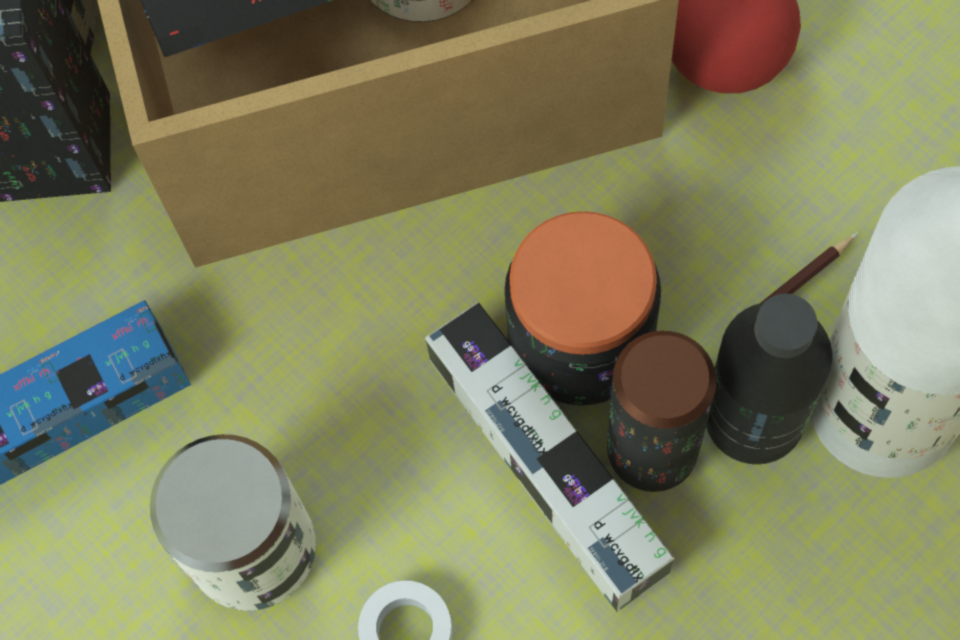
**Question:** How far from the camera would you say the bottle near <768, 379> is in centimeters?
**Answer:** About 91.7 centimetres

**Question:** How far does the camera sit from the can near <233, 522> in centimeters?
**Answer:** About 92.0 centimetres

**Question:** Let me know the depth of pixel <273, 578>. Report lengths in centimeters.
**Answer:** About 96.3 centimetres

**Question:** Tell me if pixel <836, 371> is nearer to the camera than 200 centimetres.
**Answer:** Yes

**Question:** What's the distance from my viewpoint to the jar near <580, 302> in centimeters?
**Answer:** About 96.5 centimetres

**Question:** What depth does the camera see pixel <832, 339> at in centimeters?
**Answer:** About 95.5 centimetres

